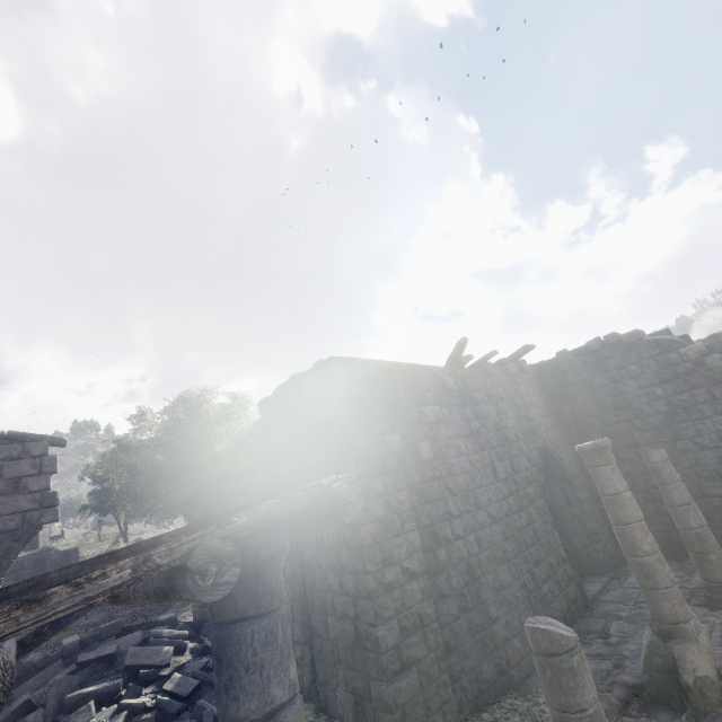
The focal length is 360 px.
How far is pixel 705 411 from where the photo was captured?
33.8 feet

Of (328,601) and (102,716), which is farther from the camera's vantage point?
(102,716)

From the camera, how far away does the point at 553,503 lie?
38.6ft

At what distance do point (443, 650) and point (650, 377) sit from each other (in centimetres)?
1027

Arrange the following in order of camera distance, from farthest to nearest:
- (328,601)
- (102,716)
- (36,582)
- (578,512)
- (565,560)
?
(578,512), (565,560), (102,716), (328,601), (36,582)

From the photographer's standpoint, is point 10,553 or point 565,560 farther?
point 565,560

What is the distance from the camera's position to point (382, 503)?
6.44 meters

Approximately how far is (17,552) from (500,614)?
11.0m

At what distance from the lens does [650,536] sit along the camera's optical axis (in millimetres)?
6262

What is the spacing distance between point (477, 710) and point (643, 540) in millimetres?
4176

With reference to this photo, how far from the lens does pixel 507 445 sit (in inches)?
408

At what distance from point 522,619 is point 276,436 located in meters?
6.88

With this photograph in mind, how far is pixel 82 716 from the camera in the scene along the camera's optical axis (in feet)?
25.2

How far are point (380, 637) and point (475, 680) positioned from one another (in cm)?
266

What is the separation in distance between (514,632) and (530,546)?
2103mm

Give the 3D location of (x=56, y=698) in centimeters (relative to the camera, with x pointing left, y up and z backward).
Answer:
(680, -756, -808)

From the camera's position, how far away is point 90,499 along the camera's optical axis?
31.5m

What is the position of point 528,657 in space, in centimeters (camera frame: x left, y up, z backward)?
(-349, -617, -753)

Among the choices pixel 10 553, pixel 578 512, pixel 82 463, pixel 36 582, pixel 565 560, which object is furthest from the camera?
pixel 82 463

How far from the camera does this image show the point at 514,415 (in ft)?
37.0

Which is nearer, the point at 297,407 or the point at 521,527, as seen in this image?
the point at 297,407

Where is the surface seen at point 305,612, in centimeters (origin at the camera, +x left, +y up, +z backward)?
(117, -528, -759)

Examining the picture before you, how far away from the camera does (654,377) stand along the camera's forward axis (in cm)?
1123
